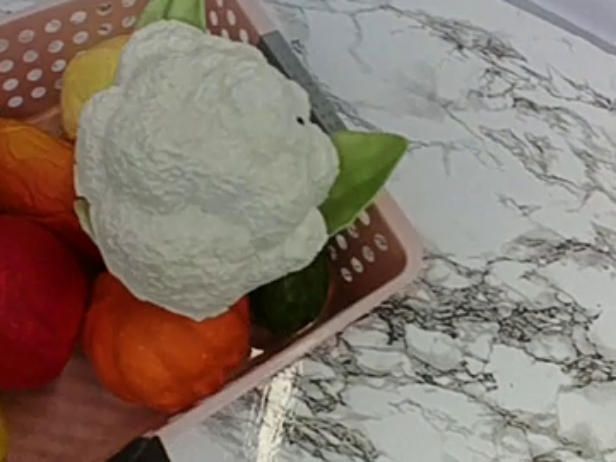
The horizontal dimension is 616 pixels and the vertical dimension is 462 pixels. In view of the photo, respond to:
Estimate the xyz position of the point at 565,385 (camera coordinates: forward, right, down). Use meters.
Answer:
(0.347, 0.166, 0.106)

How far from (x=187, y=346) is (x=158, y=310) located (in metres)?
0.019

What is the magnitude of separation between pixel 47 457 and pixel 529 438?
27.5 cm

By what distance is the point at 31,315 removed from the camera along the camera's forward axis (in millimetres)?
221

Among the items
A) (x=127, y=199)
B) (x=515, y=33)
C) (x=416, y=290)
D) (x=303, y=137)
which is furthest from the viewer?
(x=515, y=33)

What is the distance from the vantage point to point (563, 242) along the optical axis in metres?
0.391

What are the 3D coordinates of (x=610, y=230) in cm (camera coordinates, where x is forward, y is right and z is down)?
(40.7, 23.4, 0.3)

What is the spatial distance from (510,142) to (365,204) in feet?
0.711

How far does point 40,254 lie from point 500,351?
269 mm

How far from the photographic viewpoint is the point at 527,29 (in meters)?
0.470

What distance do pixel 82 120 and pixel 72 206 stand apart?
69 mm

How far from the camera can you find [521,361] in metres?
0.347

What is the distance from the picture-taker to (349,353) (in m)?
0.323

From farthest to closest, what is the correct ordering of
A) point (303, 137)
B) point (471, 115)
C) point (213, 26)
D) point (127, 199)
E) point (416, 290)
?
point (471, 115), point (416, 290), point (213, 26), point (303, 137), point (127, 199)

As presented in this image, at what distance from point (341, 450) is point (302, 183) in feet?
0.537

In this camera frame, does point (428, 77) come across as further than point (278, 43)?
Yes

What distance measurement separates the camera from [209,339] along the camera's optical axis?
0.234m

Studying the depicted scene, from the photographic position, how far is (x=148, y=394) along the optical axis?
230mm

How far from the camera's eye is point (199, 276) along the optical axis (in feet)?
0.664

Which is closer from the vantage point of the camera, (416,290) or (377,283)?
(377,283)

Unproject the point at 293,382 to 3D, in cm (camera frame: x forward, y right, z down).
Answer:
(30.9, -0.9, 8.2)

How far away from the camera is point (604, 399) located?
1.147 feet

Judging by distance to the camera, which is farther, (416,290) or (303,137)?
(416,290)
